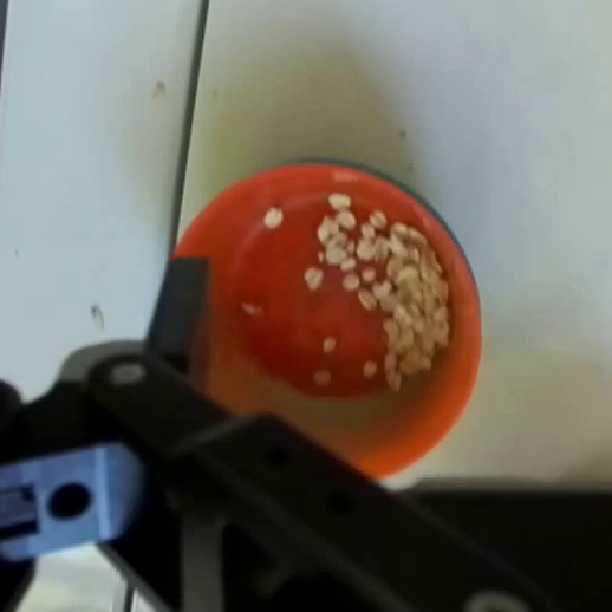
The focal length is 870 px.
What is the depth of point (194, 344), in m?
0.128
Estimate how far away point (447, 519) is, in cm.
9.1
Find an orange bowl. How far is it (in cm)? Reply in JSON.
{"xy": [304, 301], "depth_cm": 36.1}
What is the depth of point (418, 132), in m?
0.365
